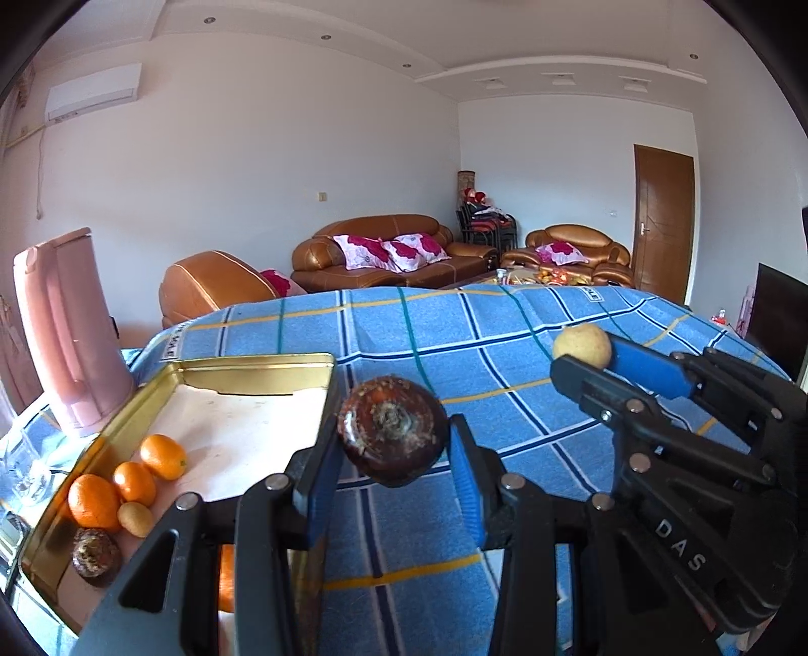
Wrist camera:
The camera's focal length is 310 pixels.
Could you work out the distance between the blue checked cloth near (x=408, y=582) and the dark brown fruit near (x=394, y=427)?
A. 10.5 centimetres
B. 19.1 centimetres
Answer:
A
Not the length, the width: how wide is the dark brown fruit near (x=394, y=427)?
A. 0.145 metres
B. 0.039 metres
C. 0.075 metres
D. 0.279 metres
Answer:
B
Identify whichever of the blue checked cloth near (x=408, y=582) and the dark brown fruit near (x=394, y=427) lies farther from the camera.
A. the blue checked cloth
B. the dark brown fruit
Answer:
A
